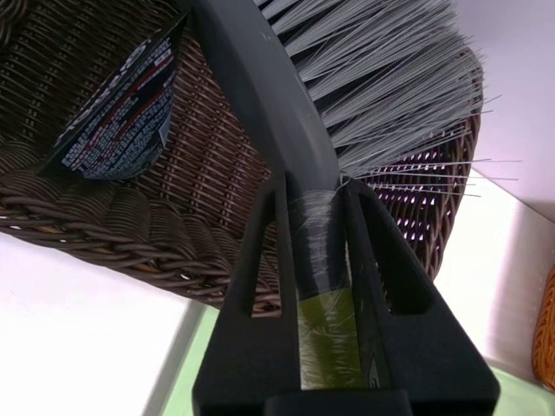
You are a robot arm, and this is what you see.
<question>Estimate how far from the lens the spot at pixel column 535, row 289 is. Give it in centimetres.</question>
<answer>42.4 cm.</answer>
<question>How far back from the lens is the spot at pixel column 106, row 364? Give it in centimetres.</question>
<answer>26.1 cm.</answer>
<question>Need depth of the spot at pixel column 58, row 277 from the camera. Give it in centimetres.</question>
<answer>25.5 cm.</answer>
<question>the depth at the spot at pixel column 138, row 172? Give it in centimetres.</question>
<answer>25.2 cm.</answer>
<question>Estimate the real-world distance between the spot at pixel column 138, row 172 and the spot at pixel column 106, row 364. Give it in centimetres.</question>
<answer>12.0 cm.</answer>
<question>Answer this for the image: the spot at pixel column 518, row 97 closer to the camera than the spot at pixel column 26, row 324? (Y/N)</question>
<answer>N.</answer>
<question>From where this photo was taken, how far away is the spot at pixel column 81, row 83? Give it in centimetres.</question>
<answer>25.8 cm.</answer>
